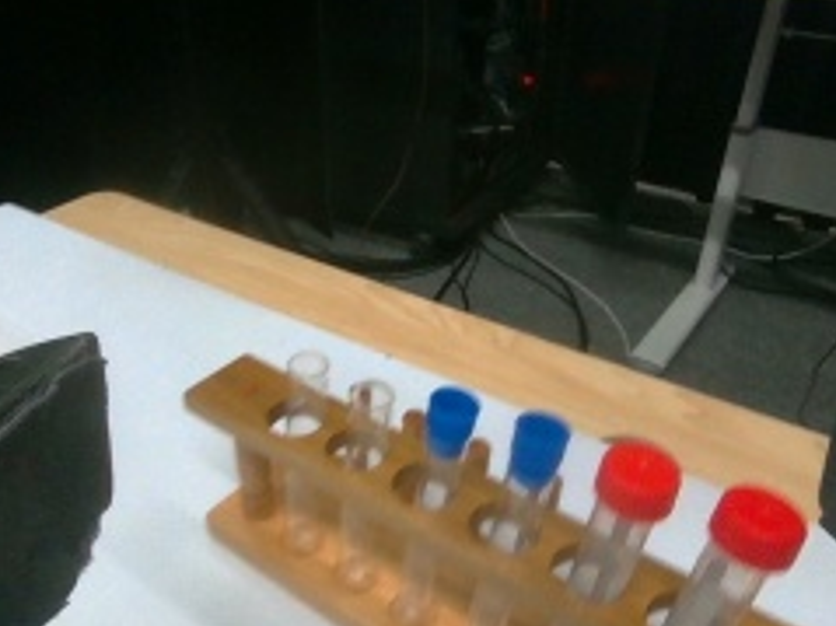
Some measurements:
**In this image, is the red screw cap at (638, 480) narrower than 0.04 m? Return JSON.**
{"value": true}

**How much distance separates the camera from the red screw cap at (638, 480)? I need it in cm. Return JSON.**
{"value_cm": 19.6}

